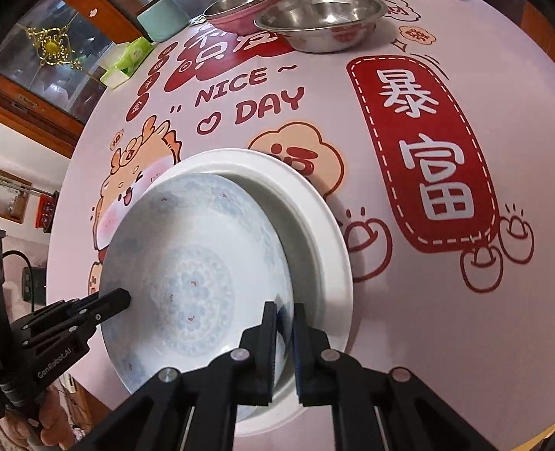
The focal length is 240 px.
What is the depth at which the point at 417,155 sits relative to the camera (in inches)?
5.77

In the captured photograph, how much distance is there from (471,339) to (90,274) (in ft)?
1.352

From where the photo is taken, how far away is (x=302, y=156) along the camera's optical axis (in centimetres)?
17.6

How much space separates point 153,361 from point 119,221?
6.74 inches

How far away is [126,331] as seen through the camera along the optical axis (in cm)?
15.5

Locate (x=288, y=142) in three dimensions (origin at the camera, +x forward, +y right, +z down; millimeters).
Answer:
(184, 9, -69)

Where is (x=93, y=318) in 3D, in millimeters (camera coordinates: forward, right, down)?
(128, -145, 68)

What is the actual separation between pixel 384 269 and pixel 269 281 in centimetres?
7.3

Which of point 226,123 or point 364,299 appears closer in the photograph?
point 364,299

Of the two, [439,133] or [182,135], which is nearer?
[439,133]

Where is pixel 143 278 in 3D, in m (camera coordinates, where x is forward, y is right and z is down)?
(0.176, -0.118, 0.044)

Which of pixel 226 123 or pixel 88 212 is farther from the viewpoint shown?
pixel 88 212

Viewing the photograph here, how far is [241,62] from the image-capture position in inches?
9.74

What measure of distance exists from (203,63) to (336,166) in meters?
0.286

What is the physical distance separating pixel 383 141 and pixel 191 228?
162 mm

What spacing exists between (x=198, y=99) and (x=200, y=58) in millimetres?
127

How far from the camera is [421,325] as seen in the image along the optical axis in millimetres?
117

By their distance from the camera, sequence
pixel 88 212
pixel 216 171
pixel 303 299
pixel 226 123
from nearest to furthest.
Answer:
pixel 303 299, pixel 216 171, pixel 226 123, pixel 88 212

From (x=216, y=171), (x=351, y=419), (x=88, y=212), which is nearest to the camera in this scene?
(x=351, y=419)

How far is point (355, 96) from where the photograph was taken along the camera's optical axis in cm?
17.8

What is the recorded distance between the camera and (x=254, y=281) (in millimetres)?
142

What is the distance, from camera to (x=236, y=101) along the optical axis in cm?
22.2

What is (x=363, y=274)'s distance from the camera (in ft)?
0.454
